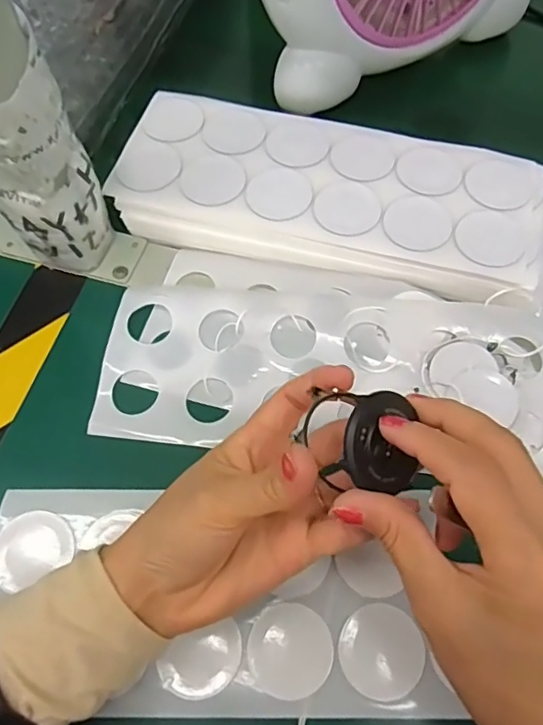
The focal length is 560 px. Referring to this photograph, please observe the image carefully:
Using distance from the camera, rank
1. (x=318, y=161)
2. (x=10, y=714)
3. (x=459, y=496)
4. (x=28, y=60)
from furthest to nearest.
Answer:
(x=318, y=161) > (x=28, y=60) > (x=10, y=714) > (x=459, y=496)

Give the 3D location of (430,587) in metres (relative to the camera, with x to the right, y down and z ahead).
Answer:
(0.058, 0.082, 0.204)

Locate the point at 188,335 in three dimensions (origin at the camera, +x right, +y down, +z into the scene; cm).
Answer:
(-5.3, -1.7, 36.1)

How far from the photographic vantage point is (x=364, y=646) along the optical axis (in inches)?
11.15

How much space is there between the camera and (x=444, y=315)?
0.355 m

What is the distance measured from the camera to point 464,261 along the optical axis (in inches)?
13.68

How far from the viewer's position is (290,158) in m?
0.385

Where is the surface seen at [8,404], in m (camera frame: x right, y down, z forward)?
(-0.161, 0.026, 0.352)

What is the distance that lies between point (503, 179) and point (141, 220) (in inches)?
9.65

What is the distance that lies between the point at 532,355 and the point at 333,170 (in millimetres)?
177

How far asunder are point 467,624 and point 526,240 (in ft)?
0.809

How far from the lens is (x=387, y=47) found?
44.0 cm

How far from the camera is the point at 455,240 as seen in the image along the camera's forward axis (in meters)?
0.352

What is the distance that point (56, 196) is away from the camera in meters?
0.328

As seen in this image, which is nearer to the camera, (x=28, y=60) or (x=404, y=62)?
(x=28, y=60)

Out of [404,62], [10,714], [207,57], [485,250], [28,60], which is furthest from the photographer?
[207,57]

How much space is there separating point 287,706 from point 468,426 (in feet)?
0.547

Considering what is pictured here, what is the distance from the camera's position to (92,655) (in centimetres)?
23.7

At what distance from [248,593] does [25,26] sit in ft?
0.923

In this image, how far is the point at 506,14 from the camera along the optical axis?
1.591 feet

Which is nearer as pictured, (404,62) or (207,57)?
(404,62)

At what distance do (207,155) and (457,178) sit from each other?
0.170 metres
